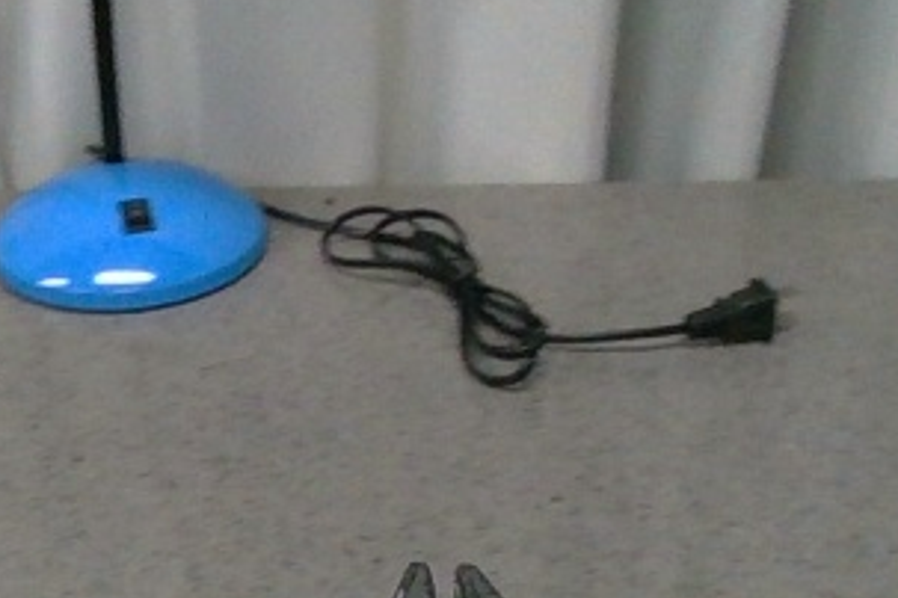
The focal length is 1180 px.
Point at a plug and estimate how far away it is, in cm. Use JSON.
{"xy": [739, 315], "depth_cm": 52.2}
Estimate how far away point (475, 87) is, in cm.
66.2
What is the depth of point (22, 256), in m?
0.58
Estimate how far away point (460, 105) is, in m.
0.67
